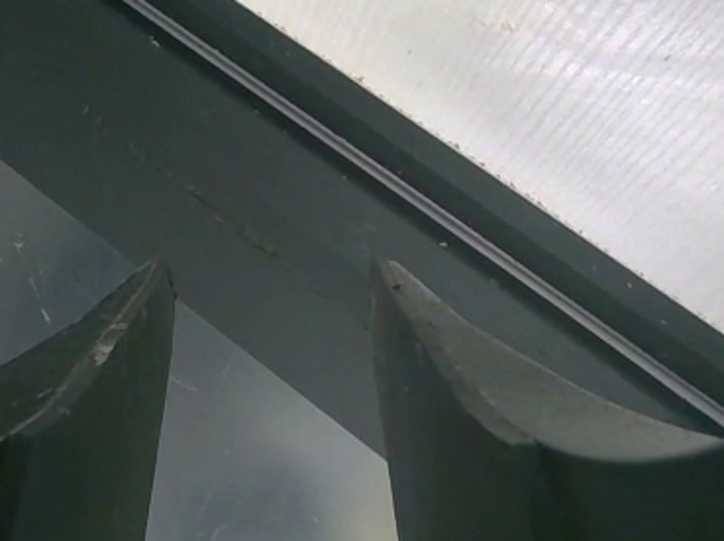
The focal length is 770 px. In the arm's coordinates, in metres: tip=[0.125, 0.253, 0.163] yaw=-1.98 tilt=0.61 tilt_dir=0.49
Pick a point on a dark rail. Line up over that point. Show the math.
Dark rail: at (138, 136)
Where the gripper would land: (486, 44)
Gap right in the picture ≈ -0.158 m
Gap up in the picture ≈ -0.071 m
Picture right, in the arm's axes = (cos(yaw), sin(yaw)) = (cos(-1.98), sin(-1.98)) = (-0.398, -0.917)
Picture up, in the arm's axes = (-sin(yaw), cos(yaw)) = (0.917, -0.398)
Move = gap right × picture right + gap up × picture up = -0.158 × (-0.398, -0.917) + (-0.071) × (0.917, -0.398) = (-0.002, 0.173) m
Goal = tip + move = (0.125, 0.253) + (-0.002, 0.173) = (0.123, 0.426) m
Distance to move = √((-0.002)² + 0.173²) = 0.173 m
Already lined up (within 0.02 m)? 0.173 ≥ 0.02, so no
